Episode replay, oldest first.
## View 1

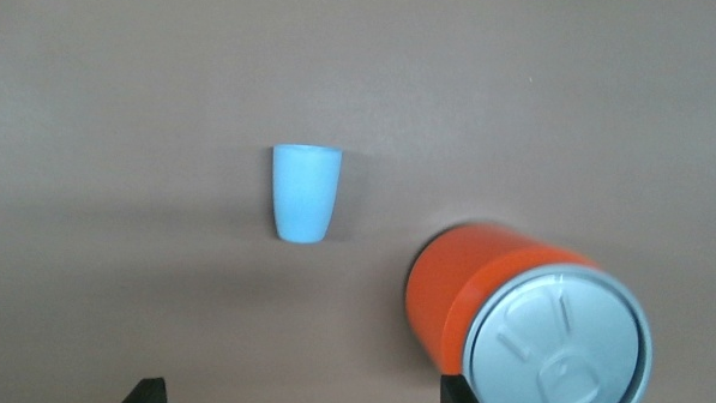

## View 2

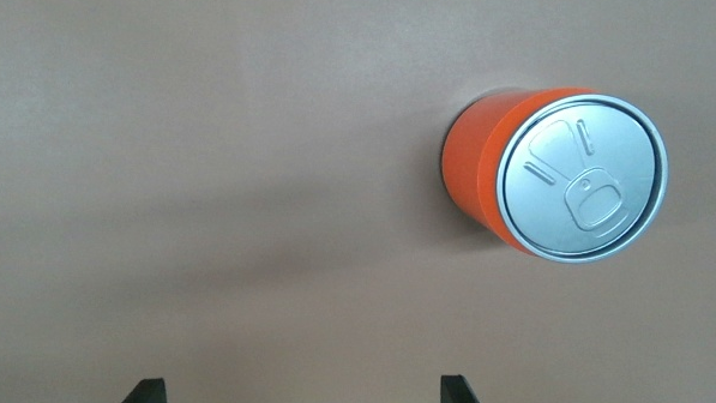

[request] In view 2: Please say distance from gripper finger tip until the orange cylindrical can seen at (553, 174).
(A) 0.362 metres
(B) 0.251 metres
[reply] A
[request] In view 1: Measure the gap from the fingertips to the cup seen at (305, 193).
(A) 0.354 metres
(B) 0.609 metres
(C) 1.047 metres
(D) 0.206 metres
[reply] A
